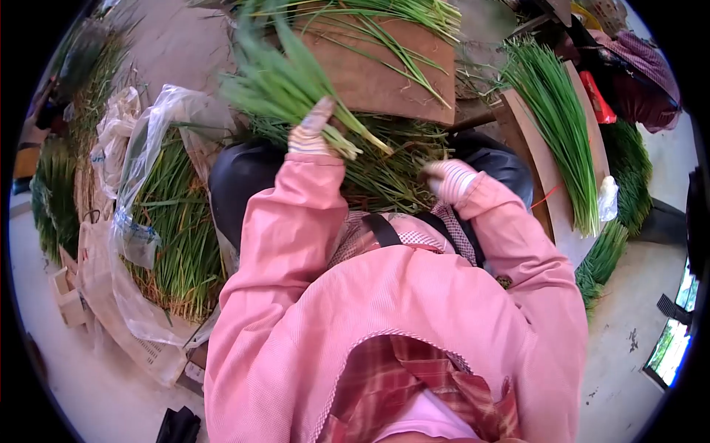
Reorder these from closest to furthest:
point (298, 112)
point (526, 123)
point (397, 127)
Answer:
1. point (298, 112)
2. point (526, 123)
3. point (397, 127)

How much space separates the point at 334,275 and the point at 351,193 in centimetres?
36.2

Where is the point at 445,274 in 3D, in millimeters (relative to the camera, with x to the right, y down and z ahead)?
(99, 57, 239)

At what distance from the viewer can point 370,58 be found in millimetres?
346

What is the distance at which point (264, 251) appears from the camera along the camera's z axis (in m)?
0.27

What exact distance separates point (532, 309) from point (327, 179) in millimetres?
302

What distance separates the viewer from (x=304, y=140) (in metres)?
0.27

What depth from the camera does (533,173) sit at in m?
0.40

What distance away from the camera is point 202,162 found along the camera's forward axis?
1.347 ft

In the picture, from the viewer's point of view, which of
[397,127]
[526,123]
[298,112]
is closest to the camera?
[298,112]

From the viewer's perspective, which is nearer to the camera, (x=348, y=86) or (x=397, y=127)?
(x=348, y=86)

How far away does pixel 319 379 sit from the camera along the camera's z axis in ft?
0.48

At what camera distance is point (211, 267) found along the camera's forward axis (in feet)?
1.59

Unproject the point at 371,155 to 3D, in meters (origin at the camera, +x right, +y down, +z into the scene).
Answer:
(0.031, -0.159, 0.506)

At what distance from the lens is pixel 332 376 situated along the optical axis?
155 millimetres

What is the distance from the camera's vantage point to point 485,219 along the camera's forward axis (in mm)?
303

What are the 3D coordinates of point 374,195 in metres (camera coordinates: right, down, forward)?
(0.039, -0.068, 0.533)

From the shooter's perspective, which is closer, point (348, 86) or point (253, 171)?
point (253, 171)

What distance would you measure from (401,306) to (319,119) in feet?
0.75

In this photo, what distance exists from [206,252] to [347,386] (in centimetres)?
48.4

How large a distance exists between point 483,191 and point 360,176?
0.28 m

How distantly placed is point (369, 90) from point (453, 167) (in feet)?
0.67

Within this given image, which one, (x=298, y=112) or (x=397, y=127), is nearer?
(x=298, y=112)
